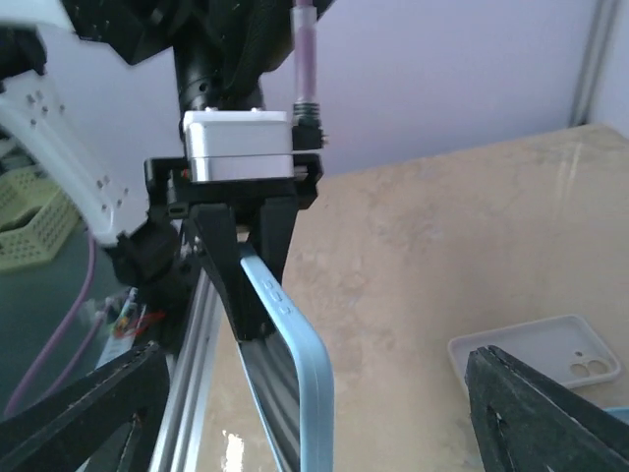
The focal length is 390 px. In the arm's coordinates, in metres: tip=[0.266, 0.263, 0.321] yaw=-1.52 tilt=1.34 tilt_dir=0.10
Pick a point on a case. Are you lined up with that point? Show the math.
Case: at (307, 355)
Going straight down, the gripper lands: below the image
Offset right in the image ≈ -0.008 m
Offset up in the image ≈ 0.021 m
Image right, in the arm's axes = (cos(yaw), sin(yaw)) = (cos(-1.52), sin(-1.52)) = (0.051, -0.999)
Image up, in the arm's axes = (-sin(yaw), cos(yaw)) = (0.999, 0.051)
Move = offset right * image right + offset up * image up = -0.008 * (0.051, -0.999) + 0.021 * (0.999, 0.051) = (0.021, 0.009) m
Goal = tip + move = (0.266, 0.263) + (0.021, 0.009) = (0.287, 0.272) m
Distance to move = sqrt(0.021^2 + 0.009^2) = 0.023 m
Lined up (within 0.02 m)? 0.023 >= 0.02, so no
